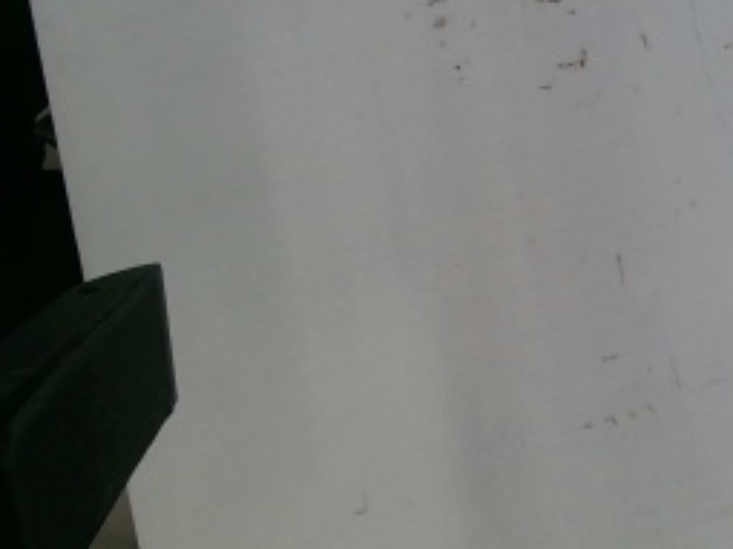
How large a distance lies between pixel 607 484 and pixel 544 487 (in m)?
0.028

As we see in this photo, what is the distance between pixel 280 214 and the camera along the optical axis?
11.26 inches

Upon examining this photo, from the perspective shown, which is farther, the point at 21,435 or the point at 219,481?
the point at 219,481

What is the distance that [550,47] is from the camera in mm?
280

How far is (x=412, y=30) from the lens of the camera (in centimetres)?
28.4

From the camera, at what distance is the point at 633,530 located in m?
0.274

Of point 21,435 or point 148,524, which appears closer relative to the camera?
point 21,435

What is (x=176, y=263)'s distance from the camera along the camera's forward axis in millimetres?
288

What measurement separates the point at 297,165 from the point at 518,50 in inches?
4.52

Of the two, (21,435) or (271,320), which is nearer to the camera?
(21,435)

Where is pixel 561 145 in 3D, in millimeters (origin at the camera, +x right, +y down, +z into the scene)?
(89, -59, 279)

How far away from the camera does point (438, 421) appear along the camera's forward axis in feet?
0.917

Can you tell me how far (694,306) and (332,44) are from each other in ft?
0.668

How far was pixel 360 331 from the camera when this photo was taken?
28.3cm

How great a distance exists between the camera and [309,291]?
11.19 inches

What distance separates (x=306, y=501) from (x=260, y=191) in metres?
0.140

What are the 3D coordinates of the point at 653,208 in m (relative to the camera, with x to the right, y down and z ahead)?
(0.131, -0.030, 0.276)

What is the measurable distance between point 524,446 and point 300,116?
0.591 ft

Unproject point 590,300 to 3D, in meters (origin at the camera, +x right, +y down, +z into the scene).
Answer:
(0.101, 0.012, 0.277)

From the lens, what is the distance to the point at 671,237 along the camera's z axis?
0.275 meters

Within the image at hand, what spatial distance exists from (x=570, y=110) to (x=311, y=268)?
13.9 cm
